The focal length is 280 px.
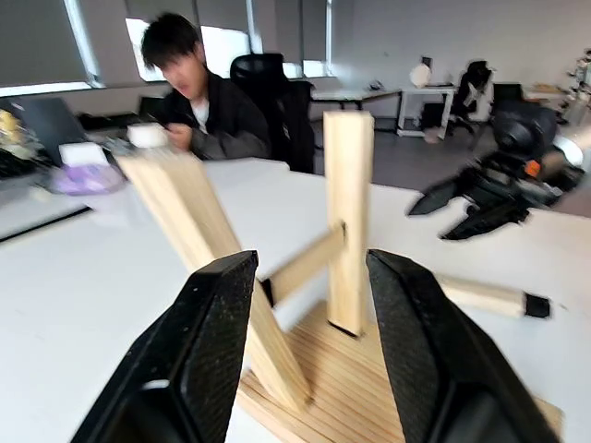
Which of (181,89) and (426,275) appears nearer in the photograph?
(426,275)

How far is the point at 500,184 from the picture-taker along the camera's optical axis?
0.249 m

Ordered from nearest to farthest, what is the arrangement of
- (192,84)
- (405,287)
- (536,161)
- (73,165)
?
1. (405,287)
2. (536,161)
3. (73,165)
4. (192,84)

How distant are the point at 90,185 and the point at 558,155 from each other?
0.883 metres

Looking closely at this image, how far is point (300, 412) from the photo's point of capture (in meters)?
0.223

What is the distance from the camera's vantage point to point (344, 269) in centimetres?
26.4

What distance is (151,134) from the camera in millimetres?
722

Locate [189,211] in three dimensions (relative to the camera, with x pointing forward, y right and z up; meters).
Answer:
(0.129, -0.052, 0.013)

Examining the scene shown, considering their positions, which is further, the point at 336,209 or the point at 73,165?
the point at 73,165

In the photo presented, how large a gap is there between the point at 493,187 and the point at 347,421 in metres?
0.235

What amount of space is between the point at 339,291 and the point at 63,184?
82.0cm

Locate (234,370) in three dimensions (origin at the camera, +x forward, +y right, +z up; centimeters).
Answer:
(7.6, -1.9, -3.6)

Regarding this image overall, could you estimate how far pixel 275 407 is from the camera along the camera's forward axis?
0.752ft

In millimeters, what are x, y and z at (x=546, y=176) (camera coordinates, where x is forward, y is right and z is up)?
(244, 211, 55)

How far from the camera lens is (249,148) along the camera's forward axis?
0.944 metres

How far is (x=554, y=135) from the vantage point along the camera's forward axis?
205mm

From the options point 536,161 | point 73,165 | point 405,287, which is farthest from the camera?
point 73,165

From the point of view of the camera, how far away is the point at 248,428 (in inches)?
9.40

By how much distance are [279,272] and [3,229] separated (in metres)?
0.738

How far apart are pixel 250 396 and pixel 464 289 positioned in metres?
0.284

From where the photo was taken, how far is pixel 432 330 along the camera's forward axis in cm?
5.8

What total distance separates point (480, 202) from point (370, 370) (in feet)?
0.610
